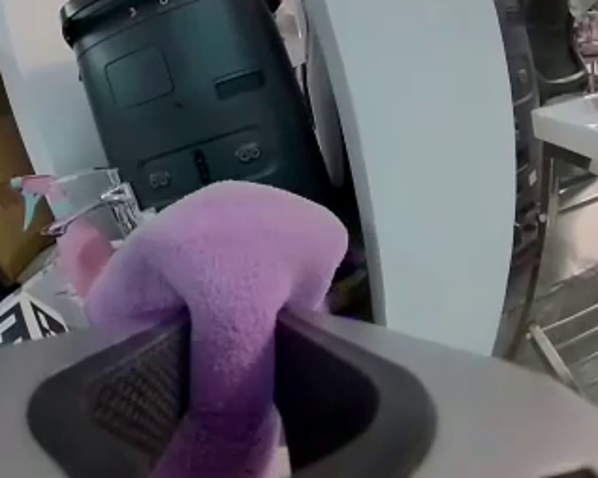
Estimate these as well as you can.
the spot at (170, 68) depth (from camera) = 0.49 m
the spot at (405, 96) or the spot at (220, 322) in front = The spot at (220, 322)
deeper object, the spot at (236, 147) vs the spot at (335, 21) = The spot at (236, 147)
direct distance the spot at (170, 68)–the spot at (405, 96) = 0.49 m
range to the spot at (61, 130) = 0.59 m
